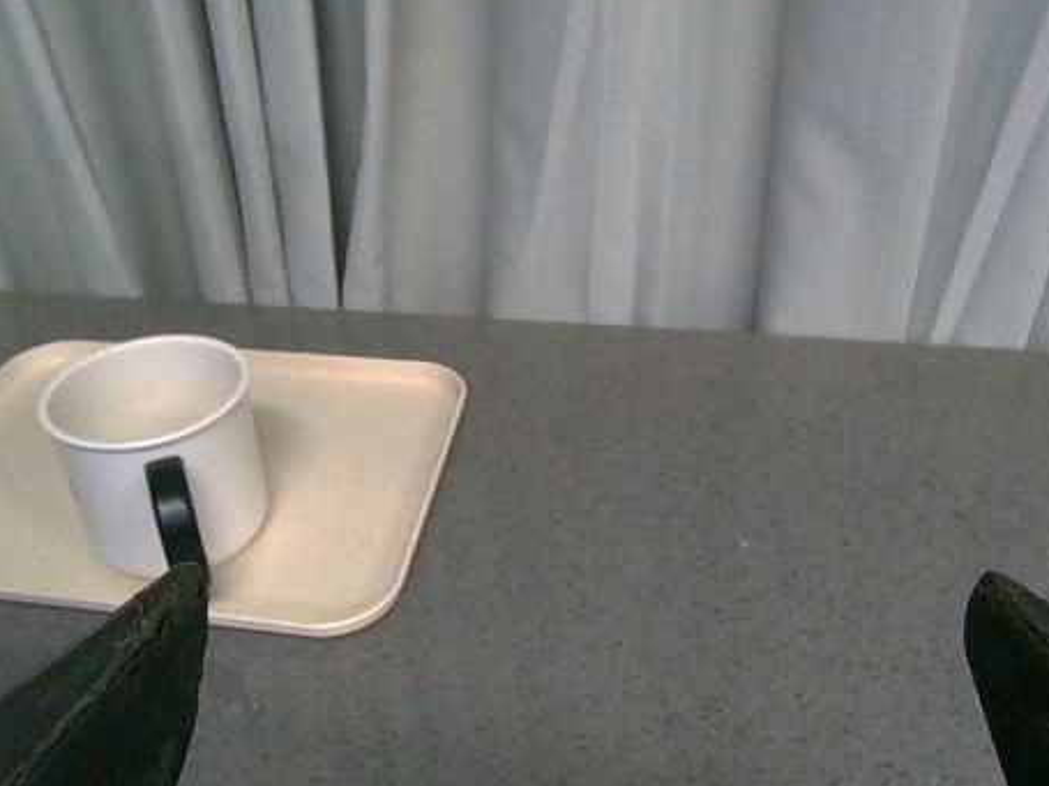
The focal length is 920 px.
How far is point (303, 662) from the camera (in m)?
0.403
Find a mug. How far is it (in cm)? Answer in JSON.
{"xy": [176, 448], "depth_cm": 39.8}
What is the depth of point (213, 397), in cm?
46.8
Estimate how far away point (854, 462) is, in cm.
52.1
